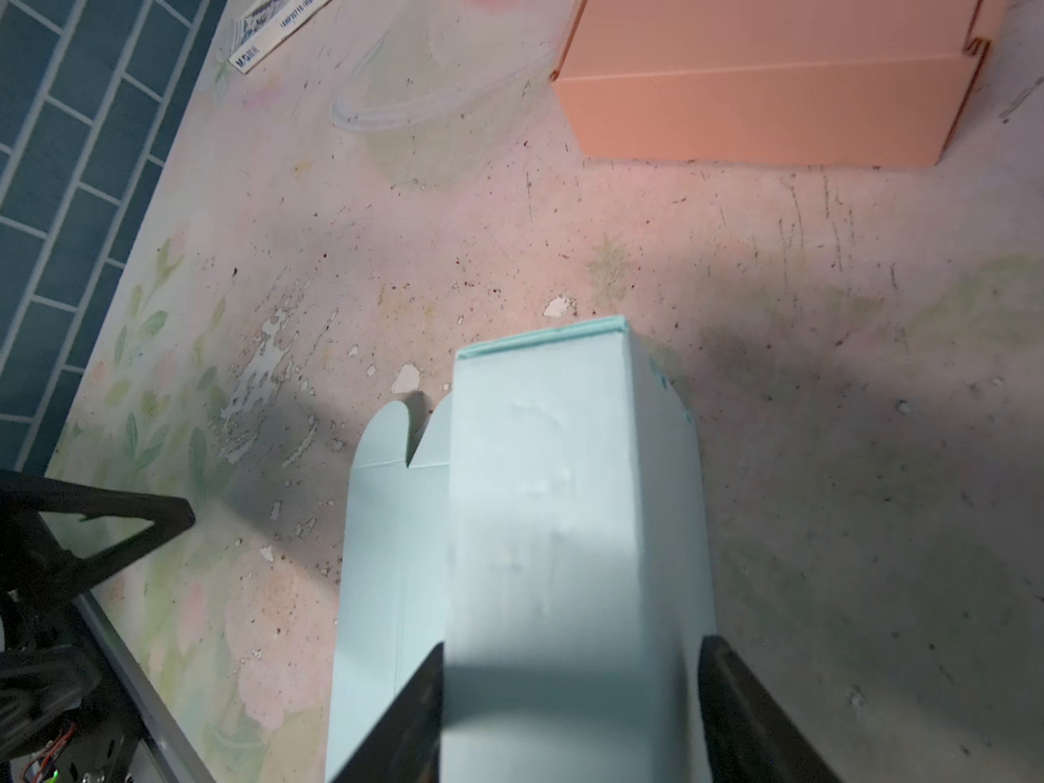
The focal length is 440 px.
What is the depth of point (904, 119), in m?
0.145
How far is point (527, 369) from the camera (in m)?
0.090
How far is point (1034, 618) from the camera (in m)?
0.126
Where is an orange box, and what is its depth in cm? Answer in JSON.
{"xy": [798, 83], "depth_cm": 14.9}
